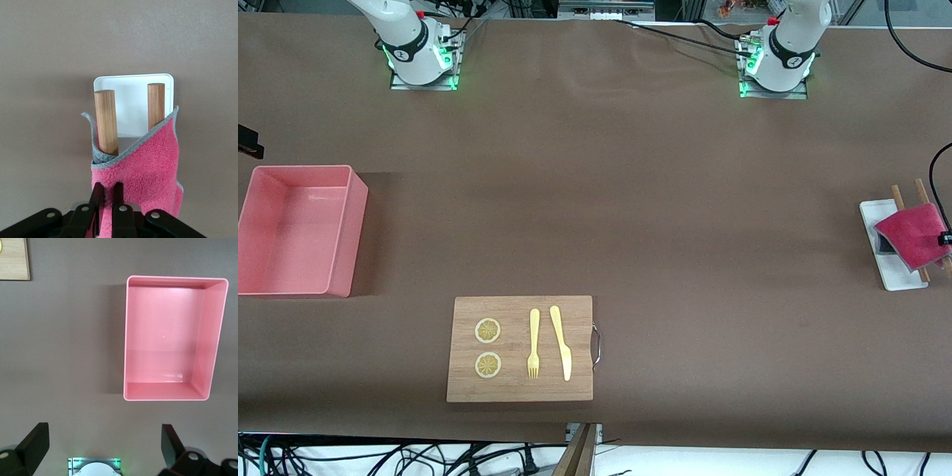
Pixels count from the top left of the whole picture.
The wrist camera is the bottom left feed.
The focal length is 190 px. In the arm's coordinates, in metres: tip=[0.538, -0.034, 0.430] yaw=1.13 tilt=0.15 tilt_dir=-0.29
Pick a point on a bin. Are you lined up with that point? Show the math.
Bin: pixel (215, 337)
Spot straight below the gripper: (111, 339)
Offset right in the image ≈ 0.272 m
Offset up in the image ≈ 0.018 m
Image right, in the arm's axes = (cos(yaw), sin(yaw)) = (cos(1.13), sin(1.13)) = (0.427, 0.904)
Image up, in the arm's axes = (-sin(yaw), cos(yaw)) = (-0.904, 0.427)
Move = offset right × image right + offset up × image up = 0.272 × (0.427, 0.904) + 0.018 × (-0.904, 0.427) = (0.100, 0.254) m
Goal = tip + move = (0.538, -0.034) + (0.100, 0.254) = (0.638, 0.220) m
Length of the move = √(0.100² + 0.254²) = 0.273 m
Lined up (within 0.02 m)? 0.273 ≥ 0.02, so no
